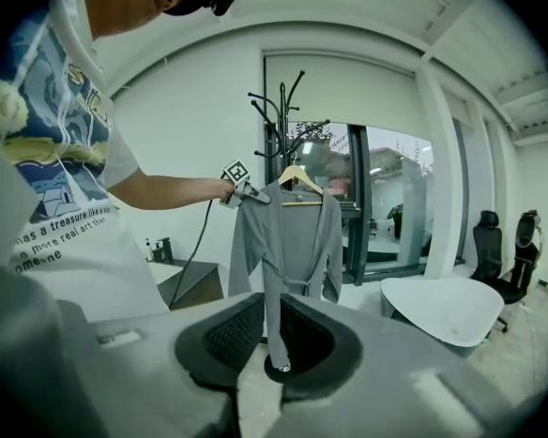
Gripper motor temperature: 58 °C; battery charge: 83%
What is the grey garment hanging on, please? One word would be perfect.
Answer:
Hanger
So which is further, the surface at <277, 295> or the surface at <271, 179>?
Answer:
The surface at <271, 179>
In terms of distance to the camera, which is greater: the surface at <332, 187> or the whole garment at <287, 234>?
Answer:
The surface at <332, 187>
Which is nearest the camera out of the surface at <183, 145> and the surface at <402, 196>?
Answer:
The surface at <183, 145>
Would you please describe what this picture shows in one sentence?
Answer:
A person in a printed white T-shirt holds a corded device with a black-and-white square marker against a grey garment on a hanger, in a bright room with a black coat stand, large windows, a white table and black office chairs.
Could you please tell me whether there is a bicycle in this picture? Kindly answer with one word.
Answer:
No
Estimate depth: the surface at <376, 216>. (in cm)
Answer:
About 107.0cm
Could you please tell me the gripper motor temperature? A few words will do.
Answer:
It is 58 °C.
